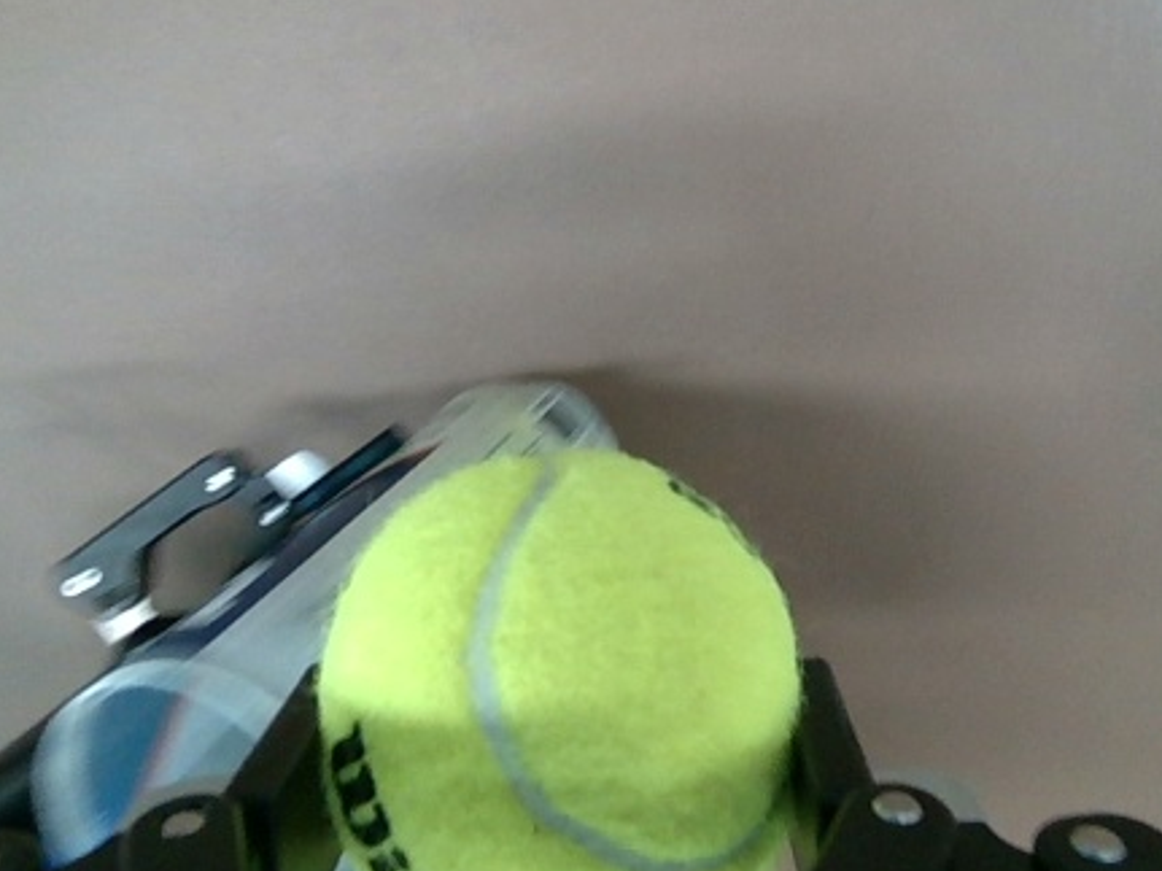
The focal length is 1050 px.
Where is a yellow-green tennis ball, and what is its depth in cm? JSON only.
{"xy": [562, 662], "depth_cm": 11.6}
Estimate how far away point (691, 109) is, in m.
0.36
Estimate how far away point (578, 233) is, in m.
0.38
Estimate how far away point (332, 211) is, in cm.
41.1
